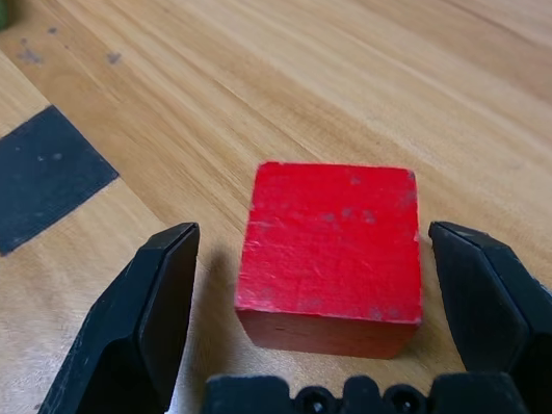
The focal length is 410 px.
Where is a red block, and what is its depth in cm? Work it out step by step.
Position in the image: (333, 253)
Edges: (241, 254), (420, 264)
Apparent span = √((420 − 241)² + (264 − 254)²) = 179 px
Actual span ≈ 3.7 cm
Distance from the camera = focal length × actual span / apparent span = 410 × 3.7 / 179 = 8.5 cm
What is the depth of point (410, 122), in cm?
15.5
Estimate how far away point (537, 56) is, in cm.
16.9
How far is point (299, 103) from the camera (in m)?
0.164
